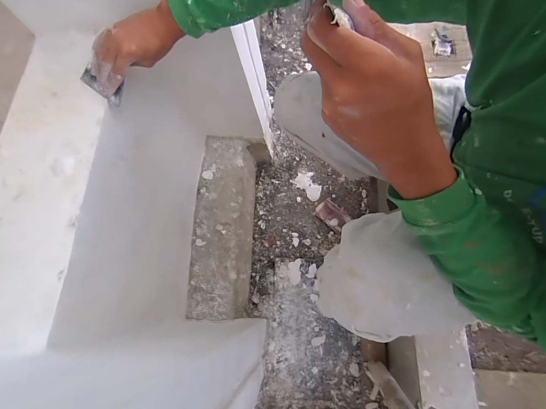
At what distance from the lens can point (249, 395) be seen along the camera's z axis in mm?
592

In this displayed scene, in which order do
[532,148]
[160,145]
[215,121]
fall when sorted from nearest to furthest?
[532,148] < [160,145] < [215,121]

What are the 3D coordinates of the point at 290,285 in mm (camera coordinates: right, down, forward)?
(58, 268, 868)

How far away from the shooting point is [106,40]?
1.317ft

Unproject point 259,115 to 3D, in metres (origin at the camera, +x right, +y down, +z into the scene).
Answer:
(-0.042, -0.285, 0.840)

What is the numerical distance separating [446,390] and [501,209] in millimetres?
518

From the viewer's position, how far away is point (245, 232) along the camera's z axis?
2.728 ft

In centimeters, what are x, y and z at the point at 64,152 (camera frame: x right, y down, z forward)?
(-34.3, -8.5, 43.2)

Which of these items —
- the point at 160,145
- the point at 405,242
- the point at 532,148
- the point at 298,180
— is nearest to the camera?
the point at 532,148

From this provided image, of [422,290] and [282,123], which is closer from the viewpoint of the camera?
[422,290]

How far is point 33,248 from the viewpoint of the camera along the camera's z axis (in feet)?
1.26

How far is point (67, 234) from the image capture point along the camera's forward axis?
38.3 cm

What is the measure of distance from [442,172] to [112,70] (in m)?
0.48

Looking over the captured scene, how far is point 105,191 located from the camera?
17.83 inches

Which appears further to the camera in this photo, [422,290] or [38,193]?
[38,193]

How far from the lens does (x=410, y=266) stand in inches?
11.33

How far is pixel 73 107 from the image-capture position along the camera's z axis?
18.06 inches

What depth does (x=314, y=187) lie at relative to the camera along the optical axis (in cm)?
100.9

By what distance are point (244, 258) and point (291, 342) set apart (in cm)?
30.5

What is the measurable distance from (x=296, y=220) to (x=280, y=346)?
42.2 centimetres

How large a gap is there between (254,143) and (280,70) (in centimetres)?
43.4

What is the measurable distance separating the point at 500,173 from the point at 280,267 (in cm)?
68.2

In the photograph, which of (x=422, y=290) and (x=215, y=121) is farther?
(x=215, y=121)
